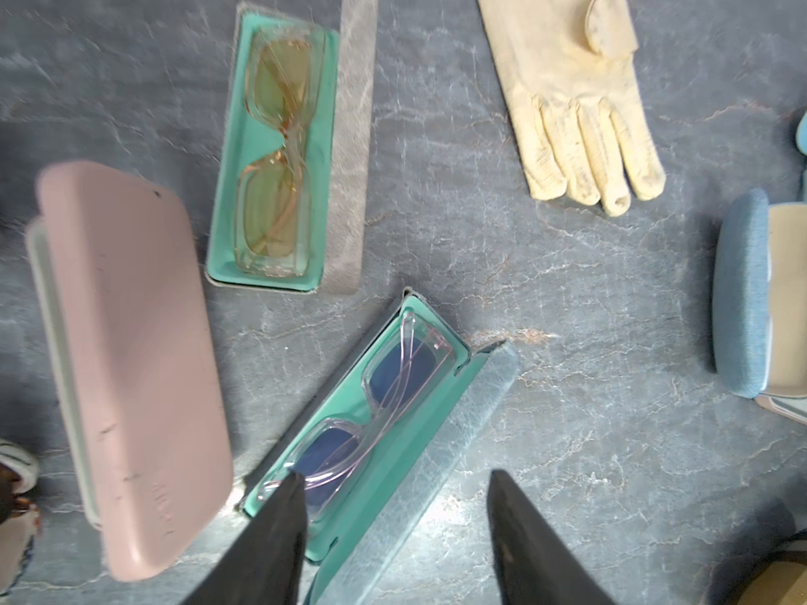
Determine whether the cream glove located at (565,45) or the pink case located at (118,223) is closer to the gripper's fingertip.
The answer is the pink case.
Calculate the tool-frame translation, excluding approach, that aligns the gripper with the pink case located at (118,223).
Go 11.5 cm left and 4.9 cm up.
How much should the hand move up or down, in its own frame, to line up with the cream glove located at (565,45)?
Move 13.5 cm up.
